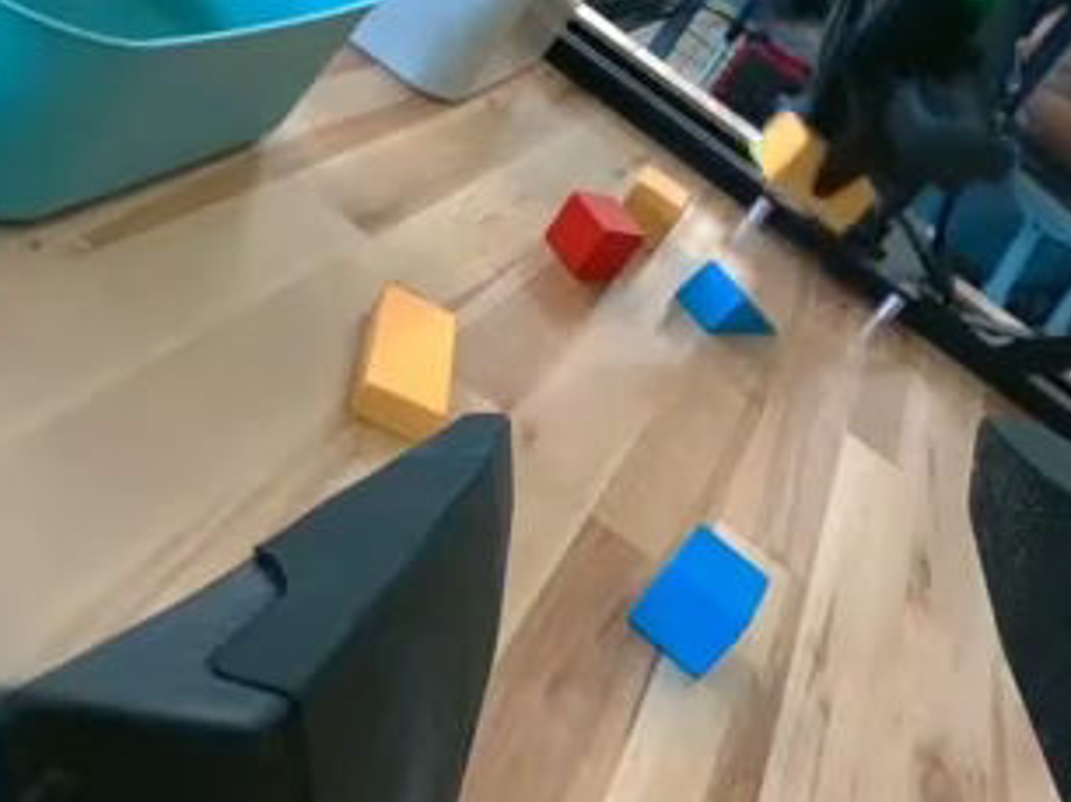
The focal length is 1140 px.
Operator: Width across the blue cube at [694, 611], please.
Robot: 32 millimetres
Operator: Exceeds 13 millimetres in width: the orange block at [407, 372]?
Robot: yes
Operator: Which sits closer to the camera, the orange block at [407, 372] or the red block at [593, 232], in this frame?
Robot: the orange block
Operator: Give the depth of the blue cube at [694, 611] relative to the camera.
Robot: 358 millimetres
